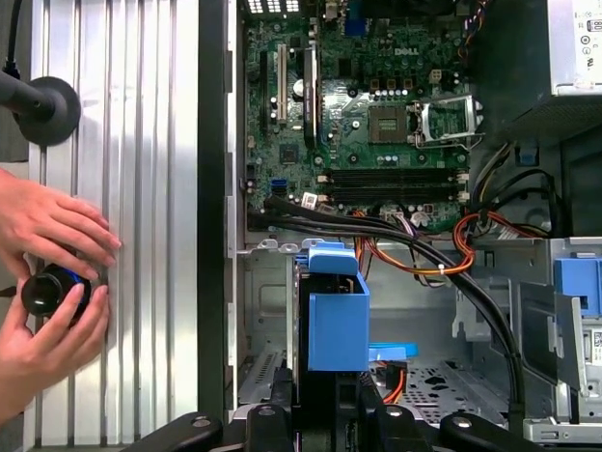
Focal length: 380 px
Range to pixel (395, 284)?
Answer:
About 43.3 centimetres.
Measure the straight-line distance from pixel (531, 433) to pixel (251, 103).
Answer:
About 39.6 centimetres.
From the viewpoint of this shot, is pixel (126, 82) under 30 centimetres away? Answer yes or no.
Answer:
No.
